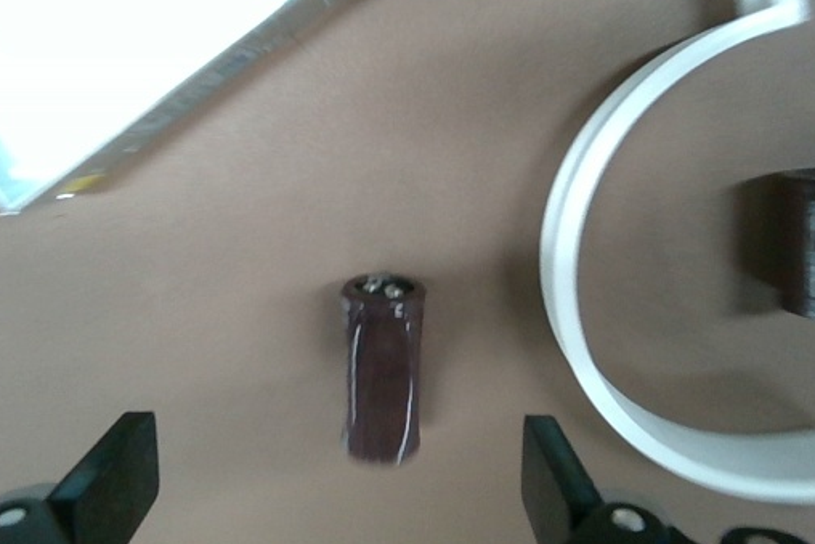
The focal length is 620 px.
1. Say whether I should move up or down, in my camera's view, to point at the white bracket.
Up
2. Tell me whether the metal box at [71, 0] is above or below the gripper axis in the wrist view, and how far.
Up: 12.4 centimetres
3. What is the separation between the fingertips and the dark brown capacitor?
5.3 centimetres
4. Sideways, where's the metal box compared to the fingertips?
Left: 8.2 centimetres
5. Looking at the gripper, is the white bracket off to its left or its right?
Right
6. How deep is the metal box relative to the fingertips, in the gripper's pointing direction?
3.1 centimetres
